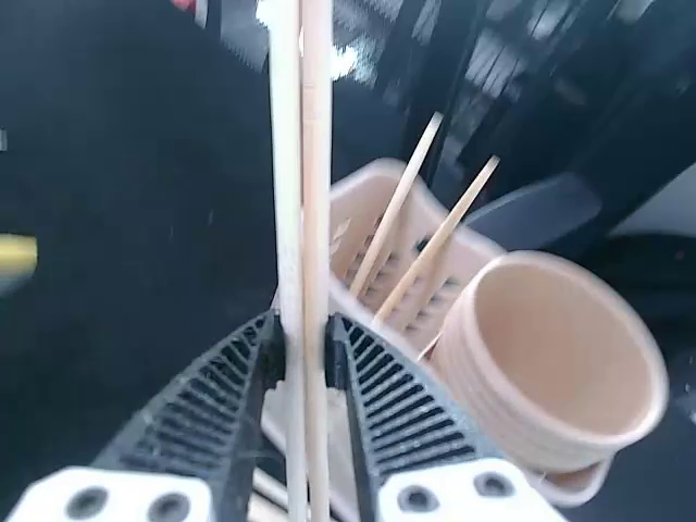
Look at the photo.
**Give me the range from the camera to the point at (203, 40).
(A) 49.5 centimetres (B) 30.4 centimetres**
A

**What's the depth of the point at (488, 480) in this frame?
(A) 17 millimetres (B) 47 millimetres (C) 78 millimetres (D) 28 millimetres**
C

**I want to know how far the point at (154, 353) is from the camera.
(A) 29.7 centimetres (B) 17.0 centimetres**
A

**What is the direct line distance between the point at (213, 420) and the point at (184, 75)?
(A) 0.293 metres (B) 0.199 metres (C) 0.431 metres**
C

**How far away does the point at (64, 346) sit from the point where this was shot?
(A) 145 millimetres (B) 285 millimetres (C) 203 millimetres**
B

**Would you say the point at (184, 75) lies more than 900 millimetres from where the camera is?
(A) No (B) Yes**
A

